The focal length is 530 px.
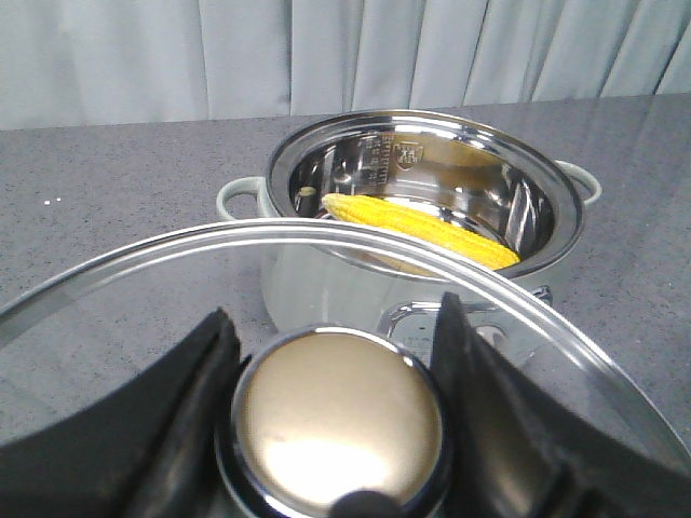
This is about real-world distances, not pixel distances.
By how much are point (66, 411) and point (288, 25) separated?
528 mm

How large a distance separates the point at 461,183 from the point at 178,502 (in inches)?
17.44

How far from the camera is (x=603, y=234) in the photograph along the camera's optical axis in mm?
592

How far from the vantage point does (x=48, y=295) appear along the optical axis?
153 mm

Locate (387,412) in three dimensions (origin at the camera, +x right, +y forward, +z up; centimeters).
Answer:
(0.7, 9.6, -3.2)

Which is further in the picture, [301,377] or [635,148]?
[635,148]

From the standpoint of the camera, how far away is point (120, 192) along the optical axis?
1.937 ft

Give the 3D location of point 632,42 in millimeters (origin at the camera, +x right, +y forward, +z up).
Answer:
(469, 877, 316)

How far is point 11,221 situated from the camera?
1.757 feet

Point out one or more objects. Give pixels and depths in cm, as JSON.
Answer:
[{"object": "lid", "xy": [324, 422], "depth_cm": 9.3}]

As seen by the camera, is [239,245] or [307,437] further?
[239,245]

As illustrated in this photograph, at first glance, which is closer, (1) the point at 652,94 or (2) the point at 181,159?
(2) the point at 181,159

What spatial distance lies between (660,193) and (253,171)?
512 mm

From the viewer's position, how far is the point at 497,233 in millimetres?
465

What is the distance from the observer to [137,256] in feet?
0.563

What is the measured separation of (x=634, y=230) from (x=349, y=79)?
426 millimetres

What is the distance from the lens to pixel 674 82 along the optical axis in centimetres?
95.8

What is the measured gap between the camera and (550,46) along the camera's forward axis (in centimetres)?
83.9
